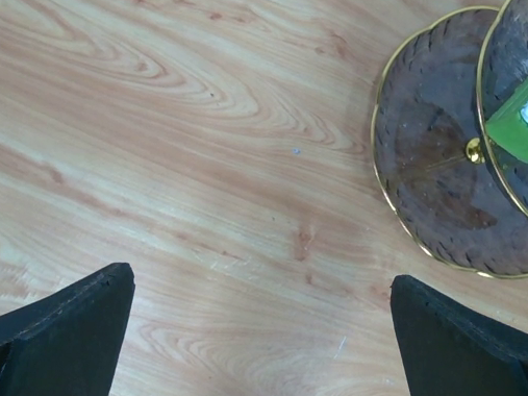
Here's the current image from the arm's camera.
Question: Which edge of the photo, right or left, is the stand seen at <440, 209> nearer to?
Answer: right

Question: To tow the stand seen at <440, 209> toward the nearer side edge of the picture, do you pull it left?
Answer: no

